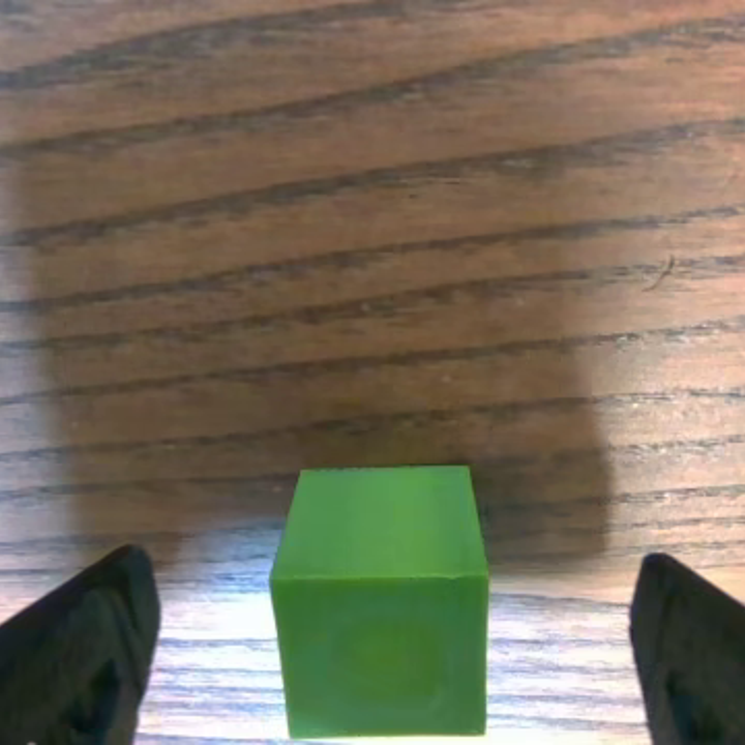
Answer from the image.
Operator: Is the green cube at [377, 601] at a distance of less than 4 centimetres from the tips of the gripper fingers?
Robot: yep
